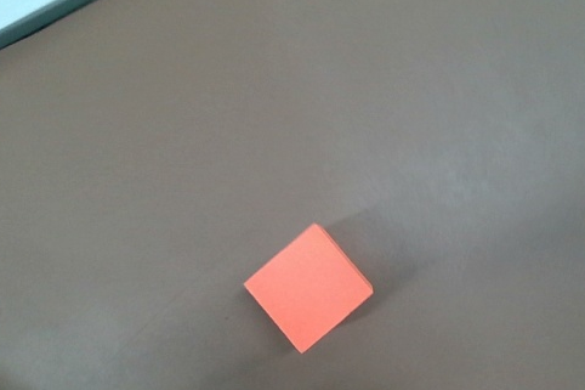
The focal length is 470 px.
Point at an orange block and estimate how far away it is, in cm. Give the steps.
Location: (311, 284)
Edge pixels: (272, 319), (346, 256)
Size in the image = sqrt((346 - 272)^2 + (319 - 256)^2) = 97 px
Physical size ≈ 6.3 cm
Depth = focal length * physical size / size in the image = 470 * 6.3 / 97 = 30.5 cm
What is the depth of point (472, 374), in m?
0.350
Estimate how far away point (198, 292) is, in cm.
36.6
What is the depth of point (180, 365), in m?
0.370
